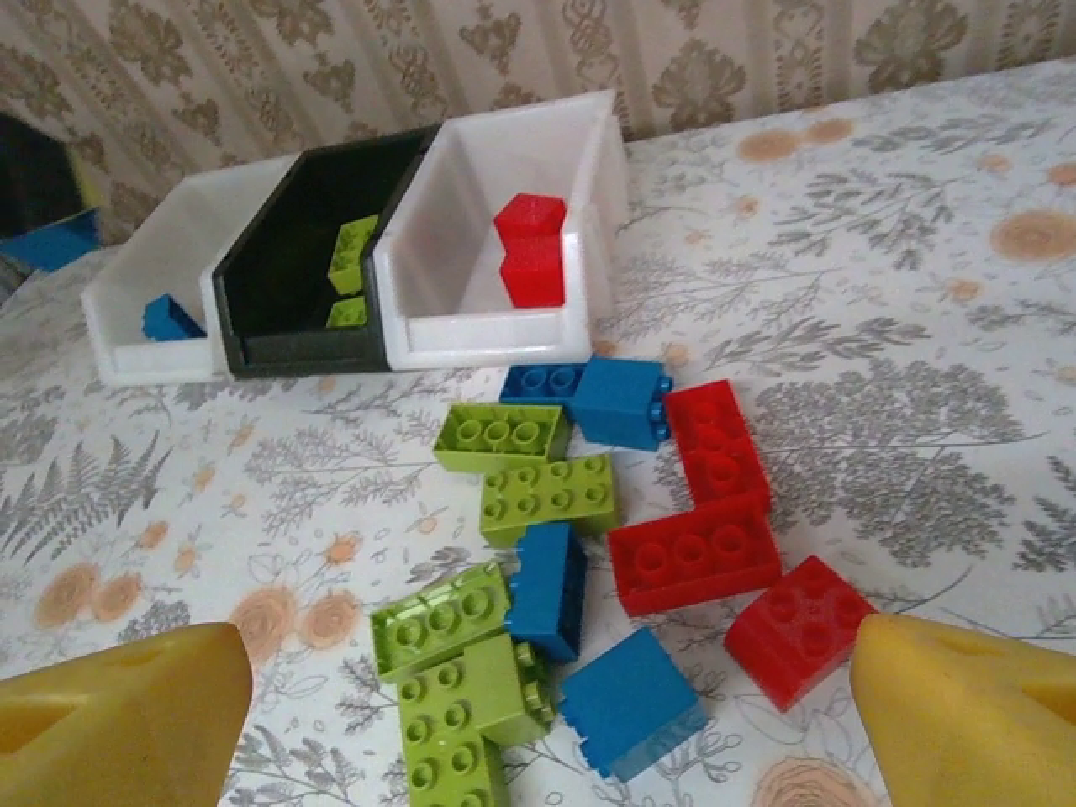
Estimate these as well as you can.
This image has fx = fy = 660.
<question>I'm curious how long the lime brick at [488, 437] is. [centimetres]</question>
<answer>6.9</answer>
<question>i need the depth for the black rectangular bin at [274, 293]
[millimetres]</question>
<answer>446</answer>
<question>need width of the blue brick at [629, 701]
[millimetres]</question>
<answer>40</answer>
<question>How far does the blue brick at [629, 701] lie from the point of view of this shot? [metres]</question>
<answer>0.224</answer>
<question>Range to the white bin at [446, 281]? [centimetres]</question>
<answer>42.2</answer>
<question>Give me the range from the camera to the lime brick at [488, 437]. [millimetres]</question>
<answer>337</answer>
